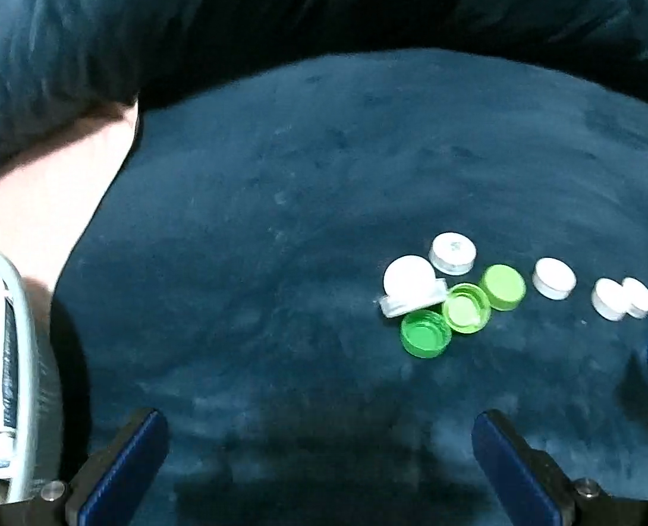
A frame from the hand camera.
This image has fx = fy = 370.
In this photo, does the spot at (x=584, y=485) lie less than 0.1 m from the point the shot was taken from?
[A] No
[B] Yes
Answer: B
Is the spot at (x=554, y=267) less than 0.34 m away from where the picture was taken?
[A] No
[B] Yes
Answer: B
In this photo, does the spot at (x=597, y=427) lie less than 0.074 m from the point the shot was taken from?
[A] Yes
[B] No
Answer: B
